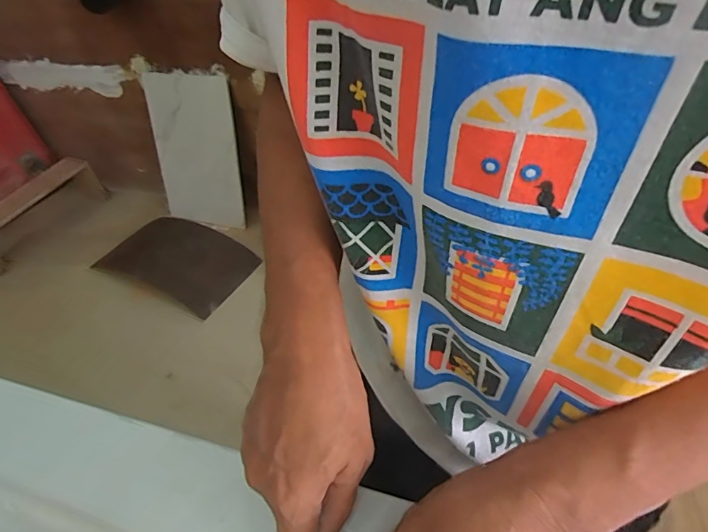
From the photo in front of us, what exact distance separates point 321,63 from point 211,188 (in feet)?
6.30

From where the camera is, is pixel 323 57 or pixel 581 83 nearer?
pixel 581 83

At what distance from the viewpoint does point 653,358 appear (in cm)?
21.4

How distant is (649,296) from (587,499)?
0.11m

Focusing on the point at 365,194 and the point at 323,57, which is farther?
the point at 365,194

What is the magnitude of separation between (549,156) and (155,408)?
1497 millimetres

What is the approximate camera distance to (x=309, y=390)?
0.865 ft

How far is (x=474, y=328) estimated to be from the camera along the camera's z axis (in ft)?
0.88

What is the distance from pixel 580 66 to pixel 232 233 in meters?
2.02

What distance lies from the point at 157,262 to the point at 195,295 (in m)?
0.23

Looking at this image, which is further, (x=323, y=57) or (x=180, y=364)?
(x=180, y=364)

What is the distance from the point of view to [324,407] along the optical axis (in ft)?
0.86

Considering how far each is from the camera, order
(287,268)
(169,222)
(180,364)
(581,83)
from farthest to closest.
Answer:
(169,222) → (180,364) → (287,268) → (581,83)

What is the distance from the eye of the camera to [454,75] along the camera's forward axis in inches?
6.73

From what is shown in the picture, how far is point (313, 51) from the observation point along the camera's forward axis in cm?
21.8

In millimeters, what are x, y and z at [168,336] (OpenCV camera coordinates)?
(-644, 243, 1567)

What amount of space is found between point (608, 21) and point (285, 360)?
22.2 cm

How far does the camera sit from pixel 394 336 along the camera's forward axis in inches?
12.13

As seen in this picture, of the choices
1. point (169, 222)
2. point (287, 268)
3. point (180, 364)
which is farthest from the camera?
point (169, 222)

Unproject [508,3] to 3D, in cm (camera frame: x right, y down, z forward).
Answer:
(5.0, -8.6, 14.8)

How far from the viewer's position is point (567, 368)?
0.818 feet

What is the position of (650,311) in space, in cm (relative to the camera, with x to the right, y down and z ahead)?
(13.4, 2.1, 20.4)

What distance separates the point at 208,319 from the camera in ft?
5.34
